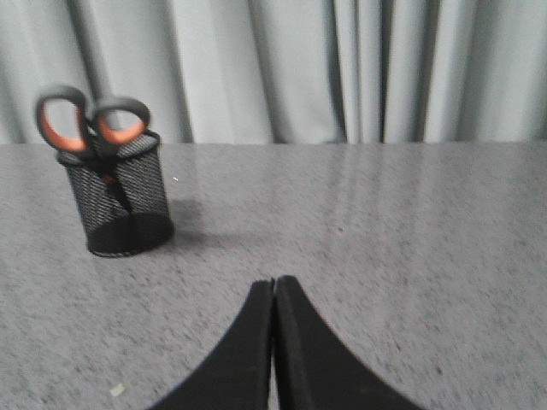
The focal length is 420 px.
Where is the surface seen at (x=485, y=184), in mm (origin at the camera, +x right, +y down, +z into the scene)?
(237, -13, 479)

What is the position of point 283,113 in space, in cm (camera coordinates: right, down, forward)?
(1.1, -13.4, 67.7)

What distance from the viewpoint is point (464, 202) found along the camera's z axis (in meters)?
0.445

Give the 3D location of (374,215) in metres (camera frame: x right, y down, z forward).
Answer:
(0.101, 0.020, 0.430)

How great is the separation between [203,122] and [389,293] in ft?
1.460

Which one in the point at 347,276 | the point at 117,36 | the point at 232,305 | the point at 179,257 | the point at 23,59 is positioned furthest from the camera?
the point at 23,59

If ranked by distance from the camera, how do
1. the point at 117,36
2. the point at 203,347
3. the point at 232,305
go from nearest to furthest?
1. the point at 203,347
2. the point at 232,305
3. the point at 117,36

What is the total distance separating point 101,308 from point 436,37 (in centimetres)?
53.9

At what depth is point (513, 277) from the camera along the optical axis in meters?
0.328

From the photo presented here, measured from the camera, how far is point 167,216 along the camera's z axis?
414 millimetres

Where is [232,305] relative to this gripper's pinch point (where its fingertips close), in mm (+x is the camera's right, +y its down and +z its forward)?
(-35, 51, 200)

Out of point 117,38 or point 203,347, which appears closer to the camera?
point 203,347

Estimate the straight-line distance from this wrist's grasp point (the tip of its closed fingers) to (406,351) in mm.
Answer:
185

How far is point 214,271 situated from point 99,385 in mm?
125

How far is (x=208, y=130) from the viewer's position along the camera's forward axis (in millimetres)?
671

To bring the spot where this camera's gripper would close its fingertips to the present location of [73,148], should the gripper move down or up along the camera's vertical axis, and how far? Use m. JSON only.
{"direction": "up", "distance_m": 0.069}

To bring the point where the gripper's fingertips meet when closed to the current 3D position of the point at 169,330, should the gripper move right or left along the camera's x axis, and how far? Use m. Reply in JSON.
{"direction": "left", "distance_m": 0.076}

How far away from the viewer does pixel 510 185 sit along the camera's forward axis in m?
0.473

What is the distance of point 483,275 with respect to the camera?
332 millimetres

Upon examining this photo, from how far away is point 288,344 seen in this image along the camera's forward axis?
8.1 cm

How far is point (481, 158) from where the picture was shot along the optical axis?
54.9cm

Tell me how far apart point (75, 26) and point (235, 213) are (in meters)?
0.428

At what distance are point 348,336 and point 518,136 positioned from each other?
0.487 metres

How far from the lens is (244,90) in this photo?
2.069 feet

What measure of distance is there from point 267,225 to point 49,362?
8.54 inches

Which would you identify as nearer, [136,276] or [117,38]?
[136,276]

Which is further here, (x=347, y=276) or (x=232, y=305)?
(x=347, y=276)
